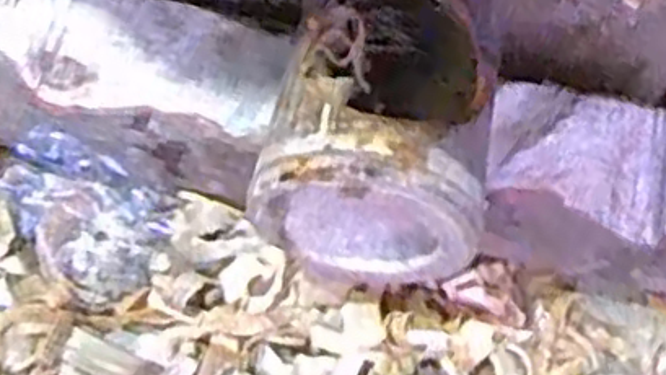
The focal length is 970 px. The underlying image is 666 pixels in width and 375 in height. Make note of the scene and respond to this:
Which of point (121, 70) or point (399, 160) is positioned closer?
point (399, 160)

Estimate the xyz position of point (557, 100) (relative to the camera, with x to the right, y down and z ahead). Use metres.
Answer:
(0.087, -0.034, 0.374)

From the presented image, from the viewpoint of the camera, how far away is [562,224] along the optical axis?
36.0cm

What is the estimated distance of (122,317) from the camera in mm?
379

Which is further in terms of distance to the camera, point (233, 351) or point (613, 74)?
point (613, 74)

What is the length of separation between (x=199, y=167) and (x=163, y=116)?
0.024 metres

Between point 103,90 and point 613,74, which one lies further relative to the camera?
point 613,74

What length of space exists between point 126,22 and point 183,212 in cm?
7.8

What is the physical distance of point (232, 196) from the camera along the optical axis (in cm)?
38.4

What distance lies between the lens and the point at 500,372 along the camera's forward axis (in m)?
0.366

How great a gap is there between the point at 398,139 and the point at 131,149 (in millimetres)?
130

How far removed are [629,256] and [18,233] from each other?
23.7cm

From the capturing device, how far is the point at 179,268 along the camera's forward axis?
0.385 m

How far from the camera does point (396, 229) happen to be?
1.089 feet

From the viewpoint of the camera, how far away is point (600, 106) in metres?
0.372

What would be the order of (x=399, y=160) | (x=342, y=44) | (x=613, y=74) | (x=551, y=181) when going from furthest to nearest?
1. (x=613, y=74)
2. (x=551, y=181)
3. (x=342, y=44)
4. (x=399, y=160)

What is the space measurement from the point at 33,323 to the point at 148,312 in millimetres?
43

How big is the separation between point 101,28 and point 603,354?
0.237 m

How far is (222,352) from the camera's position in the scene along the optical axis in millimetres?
373

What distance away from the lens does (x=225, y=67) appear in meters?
0.367

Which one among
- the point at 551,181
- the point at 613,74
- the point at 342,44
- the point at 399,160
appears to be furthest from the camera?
the point at 613,74

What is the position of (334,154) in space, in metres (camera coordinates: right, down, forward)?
(0.001, -0.010, 0.283)

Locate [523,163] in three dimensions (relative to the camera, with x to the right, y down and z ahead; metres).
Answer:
(0.071, -0.009, 0.359)
